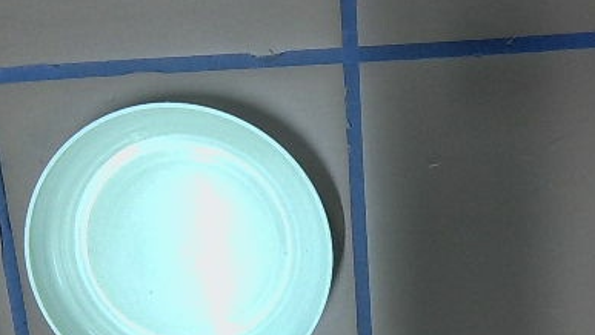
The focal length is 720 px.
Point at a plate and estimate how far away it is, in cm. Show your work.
Location: (177, 229)
Opposite edges: (27, 228), (330, 269)
Size in the image = √((330 - 27)² + (269 - 228)²) = 306 px
Real size ≈ 19.6 cm
Distance from the camera = focal length × real size / size in the image = 720 × 19.6 / 306 = 46.1 cm
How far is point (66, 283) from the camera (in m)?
0.48
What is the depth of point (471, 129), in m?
0.46
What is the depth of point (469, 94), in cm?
45.3
